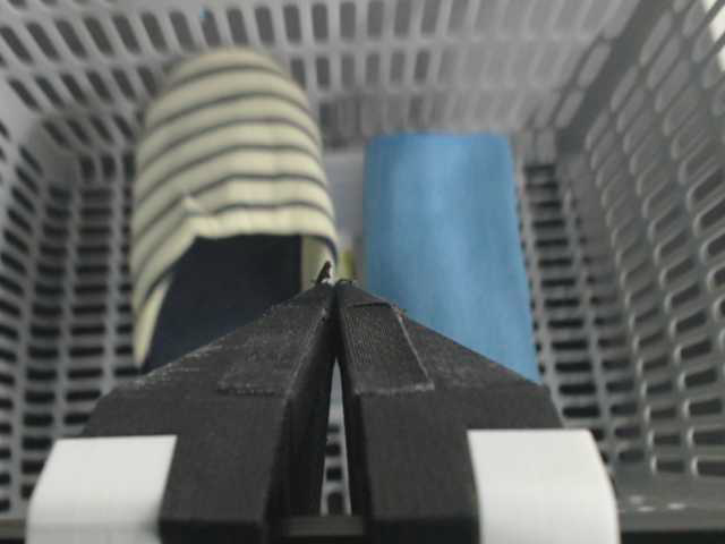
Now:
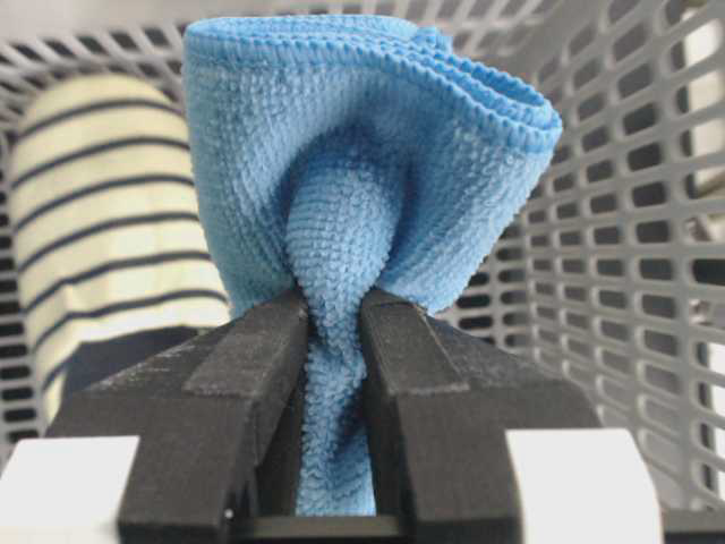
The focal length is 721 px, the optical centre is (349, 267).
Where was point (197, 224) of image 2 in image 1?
[314, 161]
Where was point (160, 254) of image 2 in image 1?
[284, 171]
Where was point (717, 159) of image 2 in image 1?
out of view
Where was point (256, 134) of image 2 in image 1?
out of view
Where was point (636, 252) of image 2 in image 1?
out of view
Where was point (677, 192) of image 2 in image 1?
out of view
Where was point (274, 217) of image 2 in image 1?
out of view
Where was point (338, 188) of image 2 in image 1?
out of view
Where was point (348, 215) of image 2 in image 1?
out of view
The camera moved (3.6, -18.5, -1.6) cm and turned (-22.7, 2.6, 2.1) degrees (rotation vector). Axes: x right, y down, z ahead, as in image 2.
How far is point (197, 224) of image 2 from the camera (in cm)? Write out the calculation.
In image 1: (314, 161)
Lens distortion: small
Without the rotation = (314, 161) rotated by (22.7, -2.6, -2.1) degrees = (262, -166)
Disparity in y = -166 - 224 = -390 px
Pixels from centre = -166 - 267 = -433 px
Depth = (focal length * move down - pixels from centre * move ahead) / disparity = (721 * (-18.5) - (-433) * (-1.6)) / (-390) = (-13338.5 - 692.8) / (-390) = -14031.3 / (-390) = 36.0 cm
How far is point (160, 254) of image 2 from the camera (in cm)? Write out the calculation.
In image 1: (284, 171)
Lens distortion: small
Without the rotation = (284, 171) rotated by (22.7, -2.6, -2.1) degrees = (228, -152)
Disparity in y = -152 - 254 = -406 px
Pixels from centre = -152 - 267 = -419 px
Depth = (focal length * move down - pixels from centre * move ahead) / disparity = (721 * (-18.5) - (-419) * (-1.6)) / (-406) = (-13338.5 - 670.4) / (-406) = -14008.9 / (-406) = 34.5 cm
